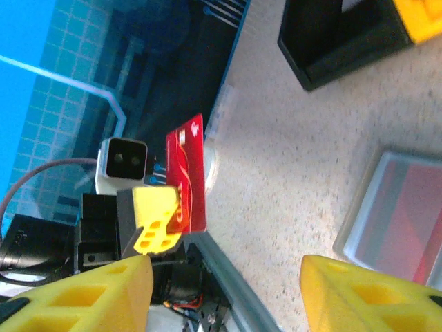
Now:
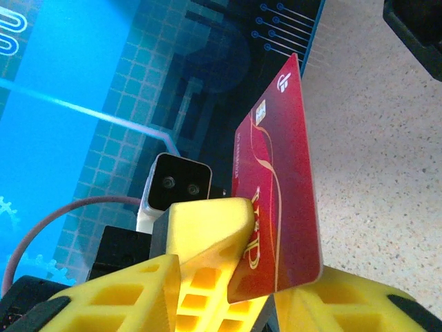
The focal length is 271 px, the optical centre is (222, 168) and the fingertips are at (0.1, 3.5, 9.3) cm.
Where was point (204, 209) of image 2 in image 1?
[152, 193]
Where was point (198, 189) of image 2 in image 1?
[139, 161]
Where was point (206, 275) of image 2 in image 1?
[155, 224]
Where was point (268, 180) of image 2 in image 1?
[186, 181]
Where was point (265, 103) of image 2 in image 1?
[185, 134]
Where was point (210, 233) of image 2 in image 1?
[158, 204]
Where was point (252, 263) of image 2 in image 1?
[178, 219]
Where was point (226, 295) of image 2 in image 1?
[165, 230]
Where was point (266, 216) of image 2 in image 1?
[185, 198]
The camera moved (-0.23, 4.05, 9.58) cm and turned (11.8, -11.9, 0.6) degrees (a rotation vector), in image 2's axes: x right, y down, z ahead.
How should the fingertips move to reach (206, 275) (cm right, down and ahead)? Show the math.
Same point in image 1: (155, 224)
Lens distortion: small
With the camera's turn undone = (155, 224) rotated by (-11.8, 11.9, -0.6) degrees = (211, 284)
Shift in y = 284 - 275 = 9 px, too small to triangulate
Depth: about 9.9 cm
Right of the camera = (x - centre x) * depth / focal length = (206 - 222) * 9.9 / 271 = -0.6 cm
Down from the camera = (y - centre y) * depth / focal length = (275 - 168) * 9.9 / 271 = 3.9 cm
Offset = (right, down, depth) - fingertips = (-0.6, 3.9, 9.9) - (0.1, 3.5, 9.3) = (-0.7, 0.4, 0.6) cm
Is that point where the fingertips would close? yes
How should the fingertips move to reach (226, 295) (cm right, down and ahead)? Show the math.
Same point in image 1: (165, 230)
Lens distortion: small
With the camera's turn undone = (165, 230) rotated by (-11.8, 11.9, -0.6) degrees = (221, 291)
Shift in x = 221 - 226 = -5 px, too small to triangulate
Depth: about 10.1 cm
Right of the camera = (x - centre x) * depth / focal length = (226 - 222) * 10.1 / 271 = 0.1 cm
Down from the camera = (y - centre y) * depth / focal length = (295 - 168) * 10.1 / 271 = 4.7 cm
Offset = (right, down, depth) - fingertips = (0.1, 4.7, 10.1) - (0.1, 3.5, 9.3) = (0.0, 1.2, 0.8) cm
Is that point where the fingertips would close? maybe
